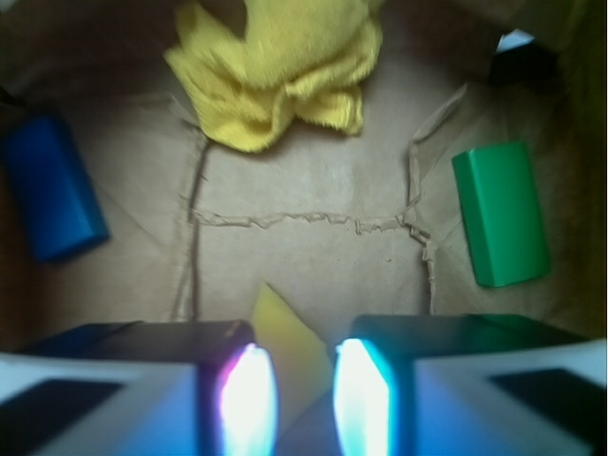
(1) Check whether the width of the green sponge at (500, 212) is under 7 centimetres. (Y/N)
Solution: Y.
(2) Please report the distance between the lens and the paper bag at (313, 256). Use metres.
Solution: 0.148 metres.
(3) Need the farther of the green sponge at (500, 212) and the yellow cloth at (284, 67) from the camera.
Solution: the green sponge
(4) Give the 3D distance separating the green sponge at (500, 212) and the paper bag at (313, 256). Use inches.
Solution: Close to 3.3 inches.
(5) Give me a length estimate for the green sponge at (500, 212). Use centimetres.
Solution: I'd put the green sponge at (500, 212) at 6.2 centimetres.
